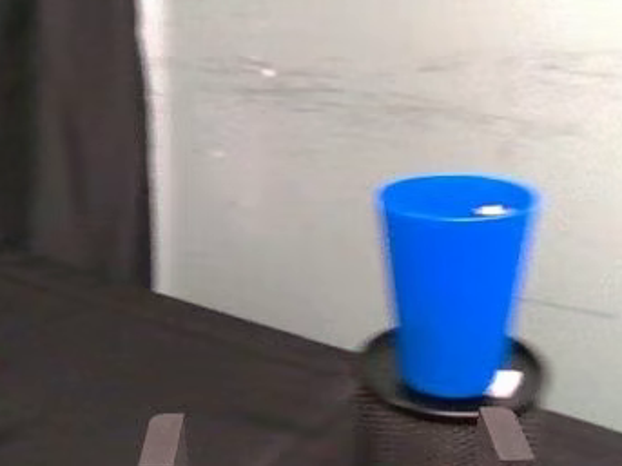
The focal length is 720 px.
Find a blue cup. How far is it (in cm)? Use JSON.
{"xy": [454, 227], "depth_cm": 26.1}
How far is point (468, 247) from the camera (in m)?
0.264
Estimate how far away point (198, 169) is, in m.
1.018
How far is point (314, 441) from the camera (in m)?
0.437
